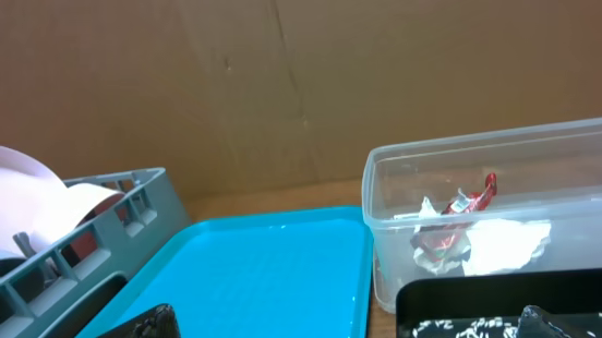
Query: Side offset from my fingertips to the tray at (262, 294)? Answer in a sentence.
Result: The left-right offset of the tray at (262, 294) with respect to the end effector is 3.7 in to the left.
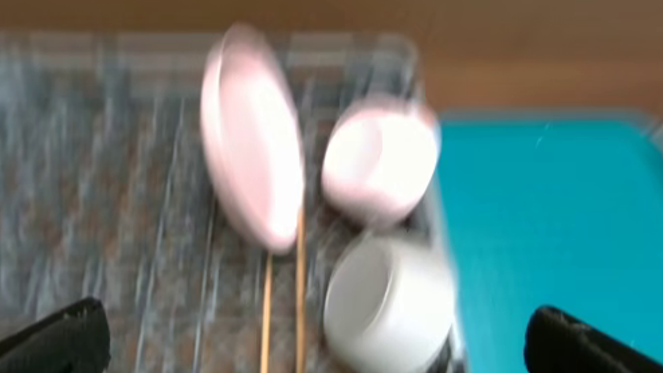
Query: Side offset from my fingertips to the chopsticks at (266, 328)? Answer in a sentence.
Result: The left-right offset of the chopsticks at (266, 328) with respect to the end effector is 2.0 in to the left.
